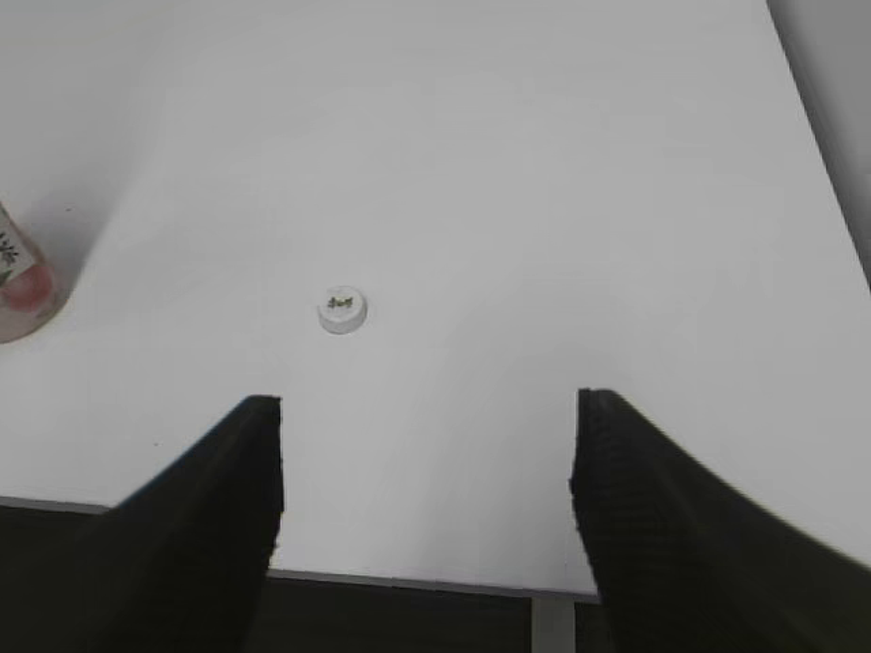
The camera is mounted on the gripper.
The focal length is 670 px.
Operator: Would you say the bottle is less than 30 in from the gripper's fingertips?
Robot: yes
